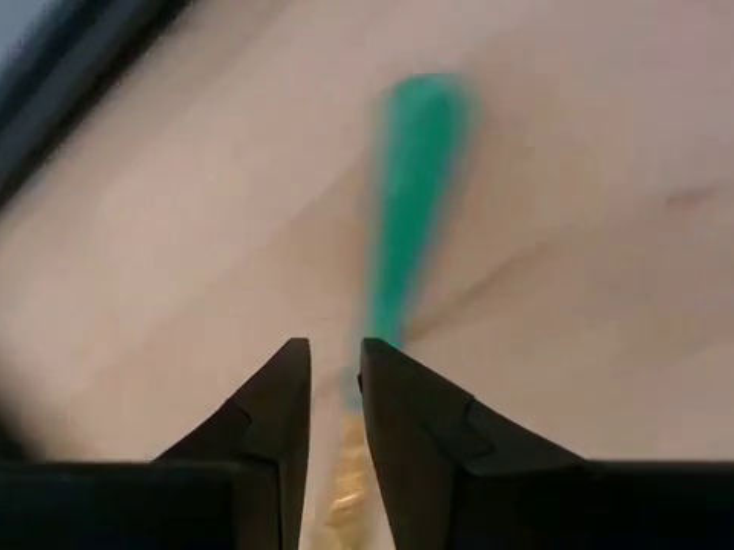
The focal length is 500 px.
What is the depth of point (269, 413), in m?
0.07
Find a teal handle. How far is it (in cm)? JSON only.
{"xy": [428, 109], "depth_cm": 12.6}
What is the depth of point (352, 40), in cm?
12.7
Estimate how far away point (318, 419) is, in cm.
15.9
